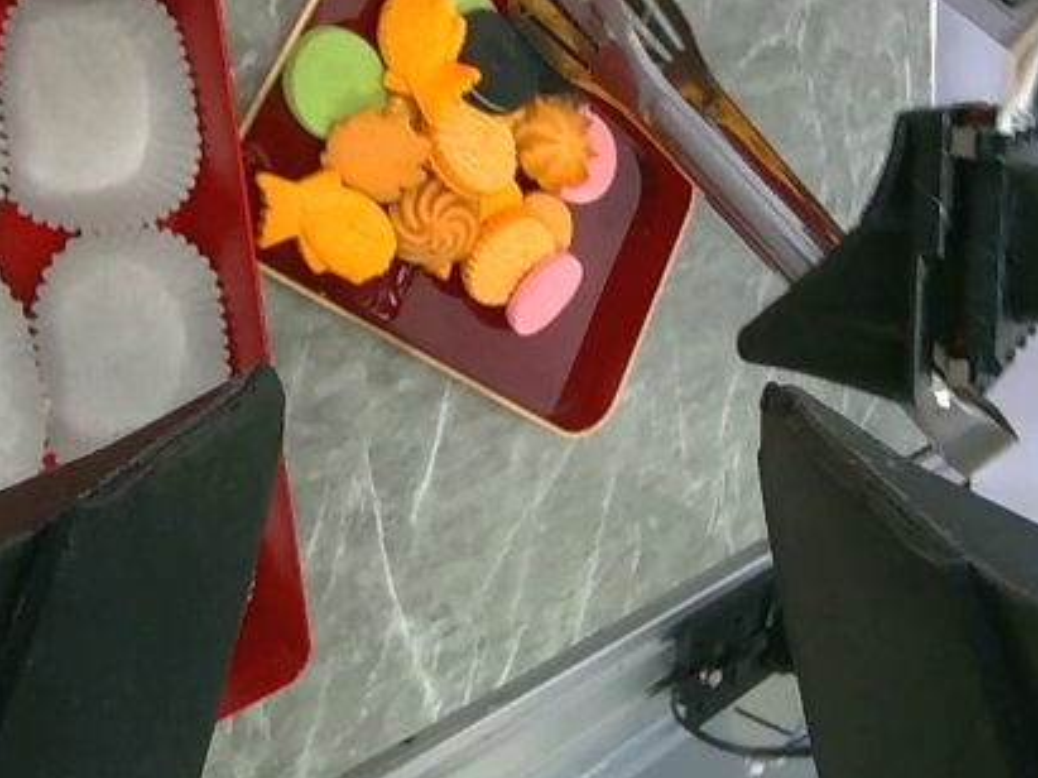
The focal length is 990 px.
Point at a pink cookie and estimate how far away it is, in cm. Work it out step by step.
Position in the image: (551, 281)
Opposite edges: (511, 326), (578, 260)
Apparent size = √((578 - 511)² + (326 - 260)²) = 94 px
True size ≈ 4.5 cm
Depth = focal length · true size / apparent size = 990 · 4.5 / 94 = 47.4 cm
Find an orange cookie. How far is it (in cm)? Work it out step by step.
Position in the image: (377, 150)
Opposite edges: (353, 116), (402, 193)
Apparent size = √((402 - 353)² + (193 - 116)²) = 91 px
True size ≈ 3.7 cm
Depth = focal length · true size / apparent size = 990 · 3.7 / 91 = 40.3 cm
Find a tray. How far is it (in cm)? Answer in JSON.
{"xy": [564, 375], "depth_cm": 50.6}
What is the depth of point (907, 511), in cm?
9.3
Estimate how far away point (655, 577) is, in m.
0.576
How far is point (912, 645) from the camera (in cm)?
8.5
